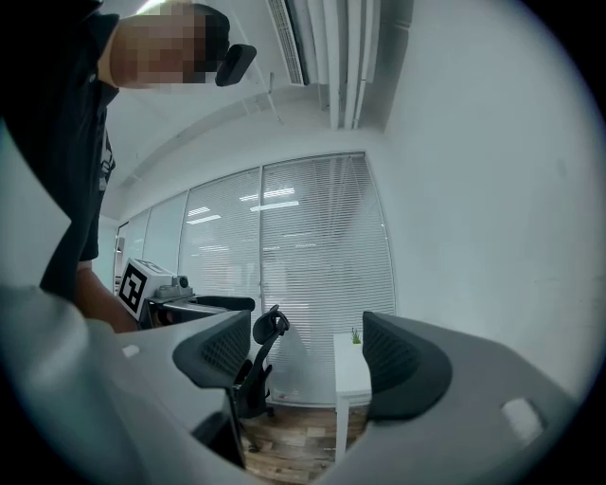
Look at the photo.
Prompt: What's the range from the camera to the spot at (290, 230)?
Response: 1.237 meters

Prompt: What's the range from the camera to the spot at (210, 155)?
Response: 1.689 meters

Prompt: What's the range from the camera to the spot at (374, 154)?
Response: 1.256 meters

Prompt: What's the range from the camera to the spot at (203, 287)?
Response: 1.266 meters

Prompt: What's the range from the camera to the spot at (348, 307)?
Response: 1.027 meters

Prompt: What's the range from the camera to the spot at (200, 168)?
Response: 1.672 meters

